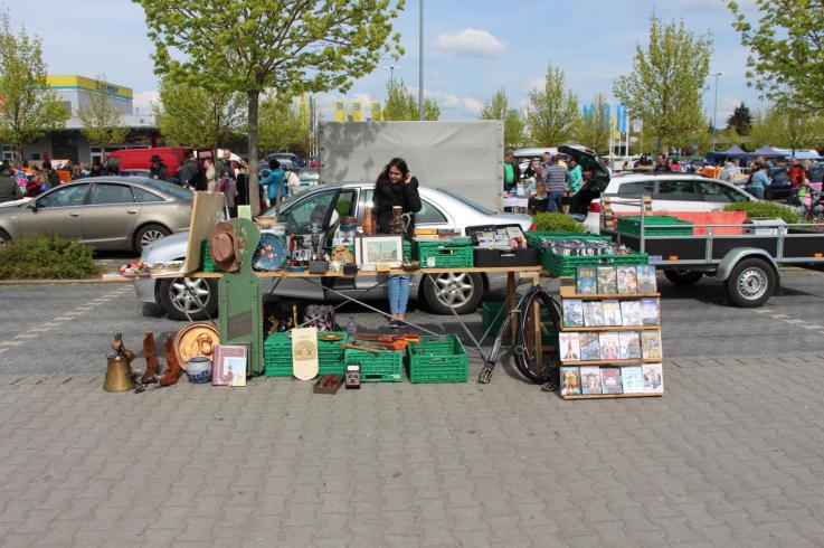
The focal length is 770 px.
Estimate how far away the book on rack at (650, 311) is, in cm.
635.9
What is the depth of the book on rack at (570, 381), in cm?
630.9
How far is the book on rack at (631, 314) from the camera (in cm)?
633.6
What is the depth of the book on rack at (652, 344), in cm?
632.8
